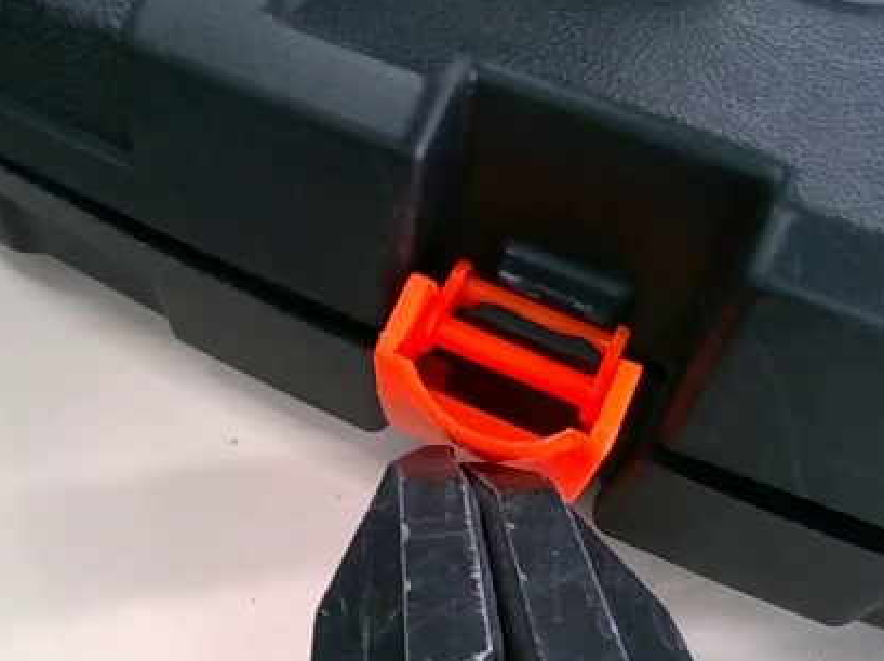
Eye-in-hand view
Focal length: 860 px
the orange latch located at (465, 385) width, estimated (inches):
0.8
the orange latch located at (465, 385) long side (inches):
1.1
